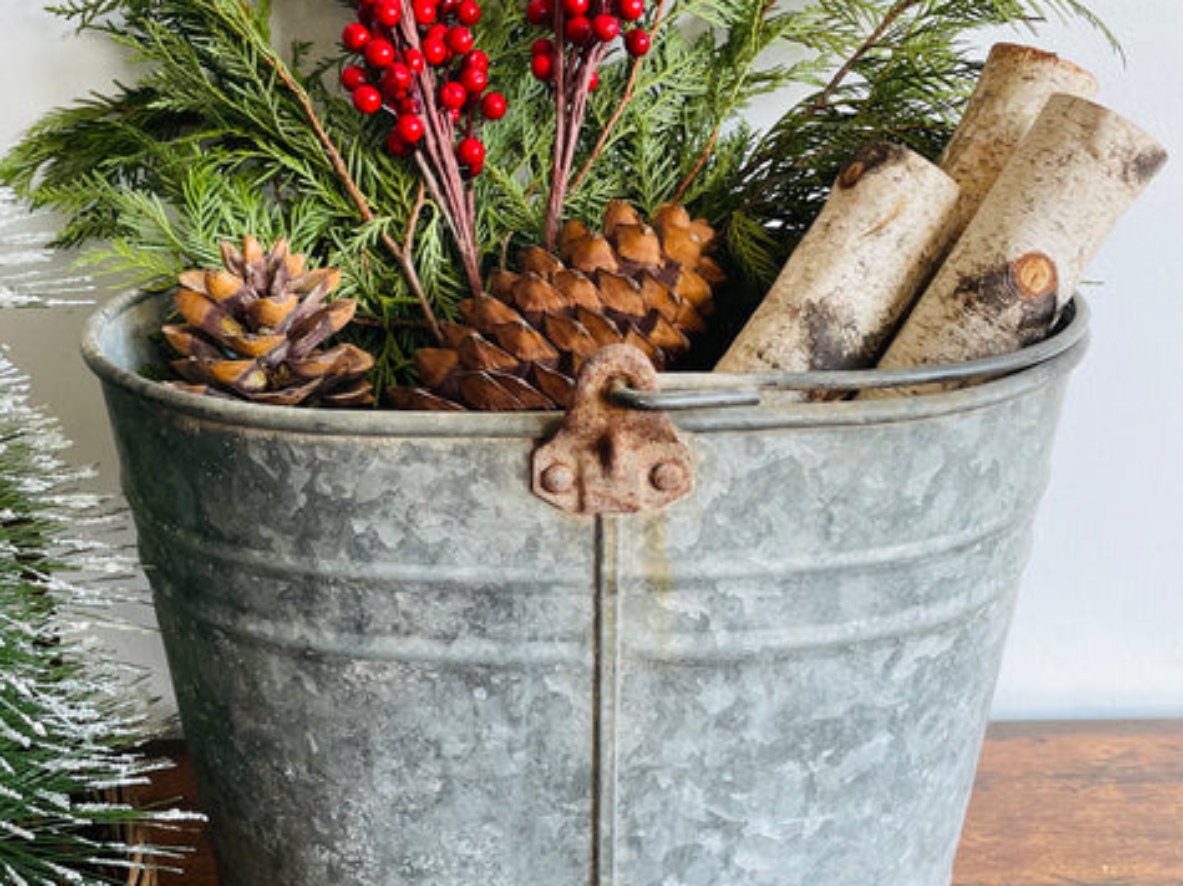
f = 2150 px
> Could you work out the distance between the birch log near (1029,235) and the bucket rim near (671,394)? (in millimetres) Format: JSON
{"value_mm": 174}
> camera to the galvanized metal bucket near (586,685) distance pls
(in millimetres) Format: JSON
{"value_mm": 798}
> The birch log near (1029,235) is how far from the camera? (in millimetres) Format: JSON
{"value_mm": 825}
